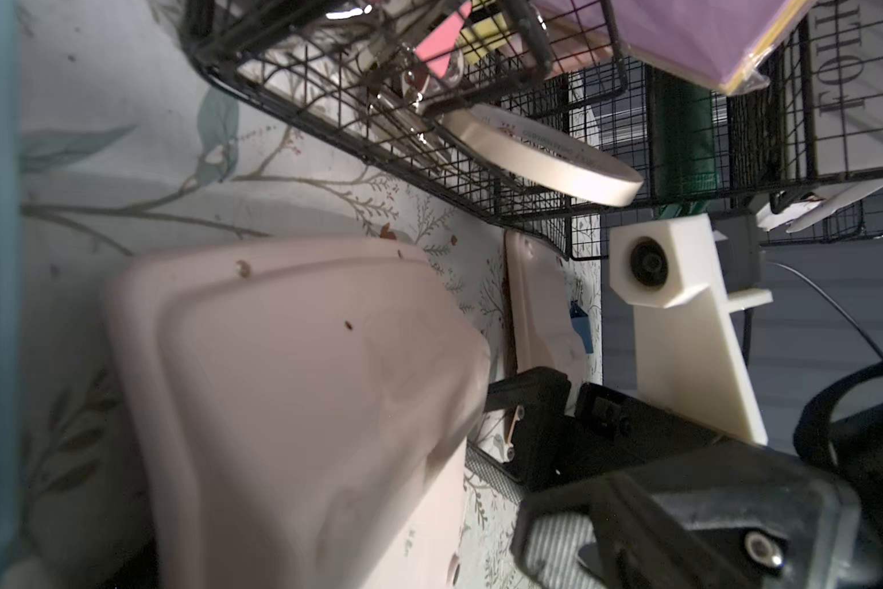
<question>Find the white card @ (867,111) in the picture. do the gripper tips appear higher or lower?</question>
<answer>lower</answer>
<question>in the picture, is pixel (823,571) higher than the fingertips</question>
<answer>no</answer>
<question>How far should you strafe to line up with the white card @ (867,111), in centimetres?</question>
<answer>right: 21.7 cm</answer>
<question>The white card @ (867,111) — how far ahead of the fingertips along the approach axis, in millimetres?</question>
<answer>136 mm</answer>
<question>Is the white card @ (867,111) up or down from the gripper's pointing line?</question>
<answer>up</answer>
